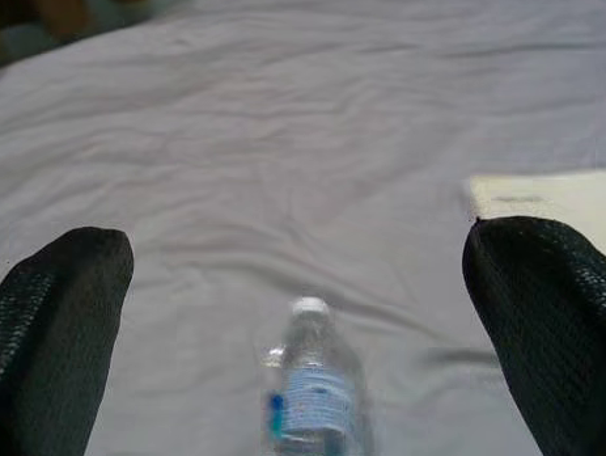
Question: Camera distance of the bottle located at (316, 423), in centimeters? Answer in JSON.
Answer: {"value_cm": 33}

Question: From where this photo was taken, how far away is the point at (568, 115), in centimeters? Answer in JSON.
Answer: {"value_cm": 59}

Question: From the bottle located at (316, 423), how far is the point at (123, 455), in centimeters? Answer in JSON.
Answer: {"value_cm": 14}

